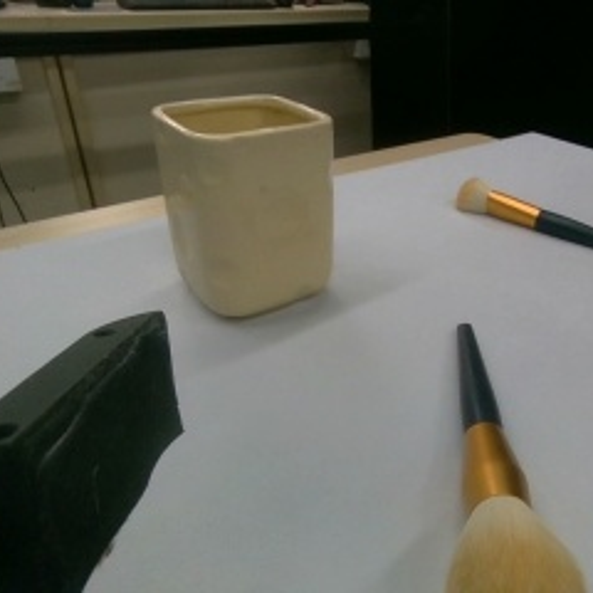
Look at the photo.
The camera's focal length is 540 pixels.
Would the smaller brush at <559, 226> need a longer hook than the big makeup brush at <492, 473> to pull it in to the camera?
Yes
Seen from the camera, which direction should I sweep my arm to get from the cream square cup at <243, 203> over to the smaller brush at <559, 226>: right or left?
Right
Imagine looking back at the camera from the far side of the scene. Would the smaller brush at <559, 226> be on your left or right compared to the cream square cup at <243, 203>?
Left
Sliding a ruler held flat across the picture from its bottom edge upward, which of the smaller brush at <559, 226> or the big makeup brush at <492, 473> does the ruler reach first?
The big makeup brush
